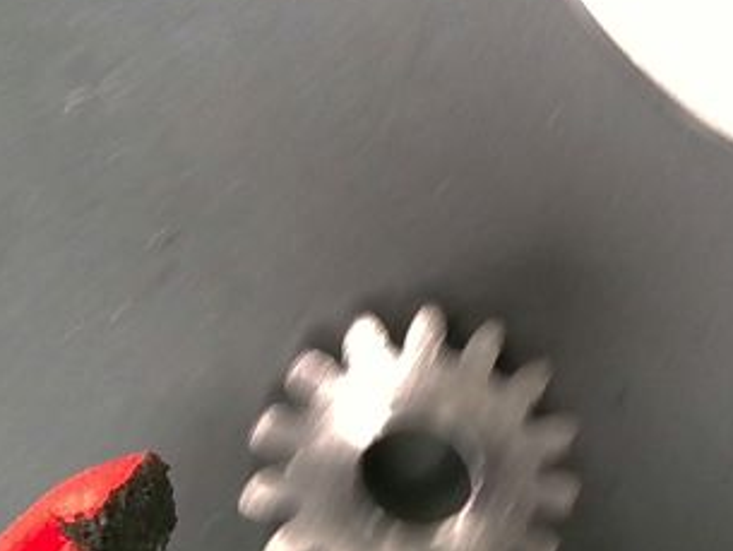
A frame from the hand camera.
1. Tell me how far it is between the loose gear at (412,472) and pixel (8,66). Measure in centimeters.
approx. 8.1 centimetres
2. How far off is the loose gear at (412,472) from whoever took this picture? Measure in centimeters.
approx. 14.0 centimetres
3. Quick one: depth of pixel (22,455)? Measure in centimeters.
approx. 14.1 centimetres
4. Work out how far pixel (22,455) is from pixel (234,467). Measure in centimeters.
approx. 3.0 centimetres
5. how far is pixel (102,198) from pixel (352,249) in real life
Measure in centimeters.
approx. 3.6 centimetres
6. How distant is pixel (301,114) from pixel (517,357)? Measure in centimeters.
approx. 4.8 centimetres
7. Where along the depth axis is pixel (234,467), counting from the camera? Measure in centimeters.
approx. 14.2 centimetres
